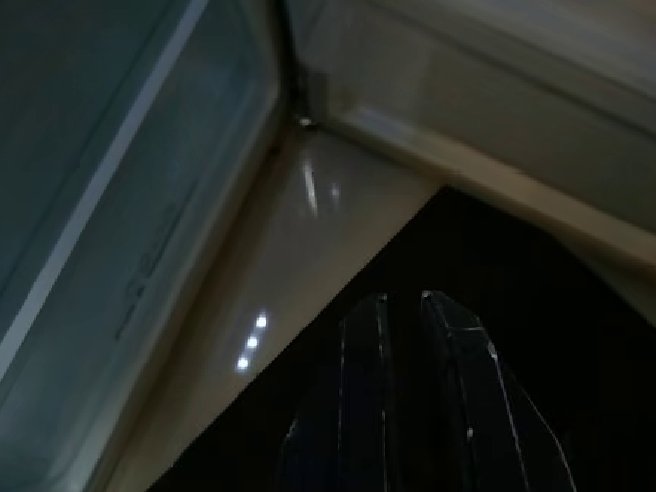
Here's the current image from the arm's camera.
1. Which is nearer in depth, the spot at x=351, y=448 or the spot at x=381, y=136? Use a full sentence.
Of the spot at x=351, y=448 and the spot at x=381, y=136, the shallower in depth is the spot at x=351, y=448.
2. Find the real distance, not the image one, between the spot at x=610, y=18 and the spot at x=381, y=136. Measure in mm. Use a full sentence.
Between the spot at x=610, y=18 and the spot at x=381, y=136, the distance is 322 mm.
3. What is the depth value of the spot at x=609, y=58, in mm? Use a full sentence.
From the viewpoint of this photo, the spot at x=609, y=58 is 379 mm away.
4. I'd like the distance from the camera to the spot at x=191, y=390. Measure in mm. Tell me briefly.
The depth of the spot at x=191, y=390 is 673 mm.
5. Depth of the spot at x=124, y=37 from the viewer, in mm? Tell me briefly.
The spot at x=124, y=37 is at a depth of 461 mm.
